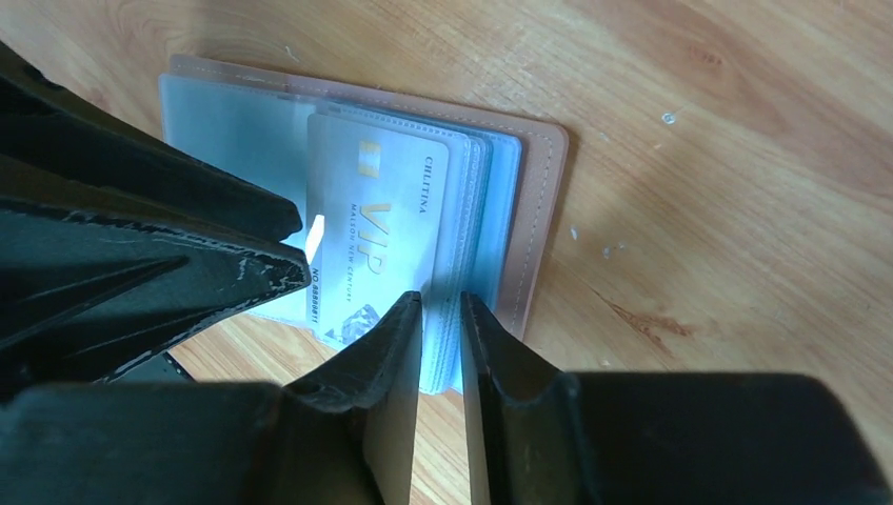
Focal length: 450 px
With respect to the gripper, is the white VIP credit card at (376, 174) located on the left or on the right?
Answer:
Left, no doubt.
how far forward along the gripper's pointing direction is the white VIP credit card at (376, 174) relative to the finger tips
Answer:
Still 2.8 cm.
